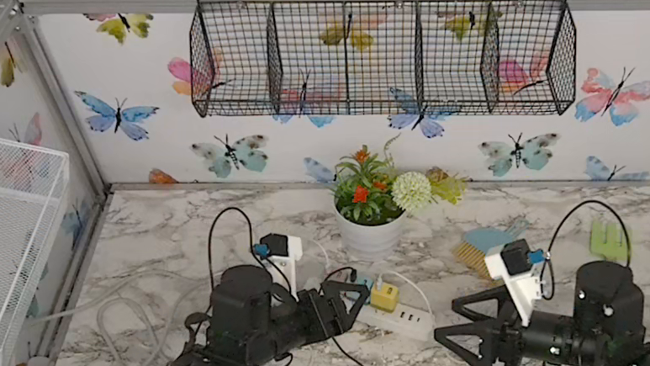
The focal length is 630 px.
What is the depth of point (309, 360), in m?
0.99
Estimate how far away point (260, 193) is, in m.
1.23
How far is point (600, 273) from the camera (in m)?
0.68
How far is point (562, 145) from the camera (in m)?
1.21
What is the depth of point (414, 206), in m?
1.01
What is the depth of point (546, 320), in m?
0.73
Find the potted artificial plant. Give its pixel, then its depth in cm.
(372, 202), 100.6 cm
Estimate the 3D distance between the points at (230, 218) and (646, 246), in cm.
76.4
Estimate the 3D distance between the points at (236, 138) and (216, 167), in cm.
8.8
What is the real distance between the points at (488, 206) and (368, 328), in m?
0.36
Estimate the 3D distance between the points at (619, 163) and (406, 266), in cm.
49.1
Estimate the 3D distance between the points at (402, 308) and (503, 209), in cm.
31.3
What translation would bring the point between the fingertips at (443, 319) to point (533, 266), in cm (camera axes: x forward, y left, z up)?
-7.1, -9.4, 6.8
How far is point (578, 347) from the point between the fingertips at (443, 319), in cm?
16.9
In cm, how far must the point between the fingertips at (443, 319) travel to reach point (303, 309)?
17.4
